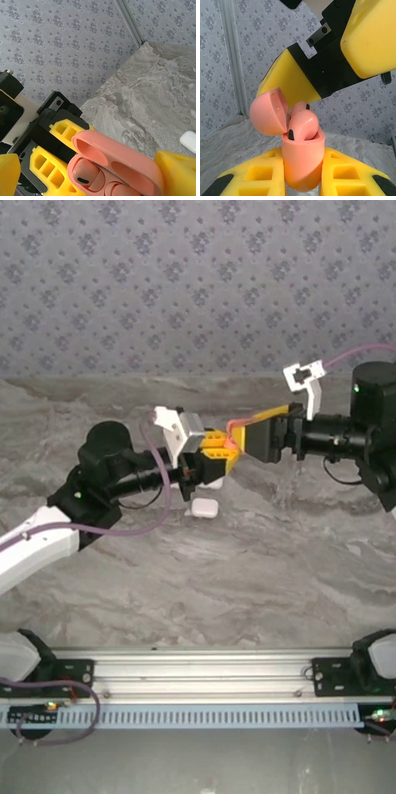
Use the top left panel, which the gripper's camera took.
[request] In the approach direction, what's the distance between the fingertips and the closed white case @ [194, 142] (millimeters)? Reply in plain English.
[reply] The forward offset of the closed white case @ [194, 142] from the gripper's fingertips along the gripper's axis is 244 mm.
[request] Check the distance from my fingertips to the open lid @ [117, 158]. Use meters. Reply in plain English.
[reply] The Euclidean distance from the gripper fingertips to the open lid @ [117, 158] is 0.018 m.
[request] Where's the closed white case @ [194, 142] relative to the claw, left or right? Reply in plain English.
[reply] With the gripper as reference, the closed white case @ [194, 142] sits to the right.
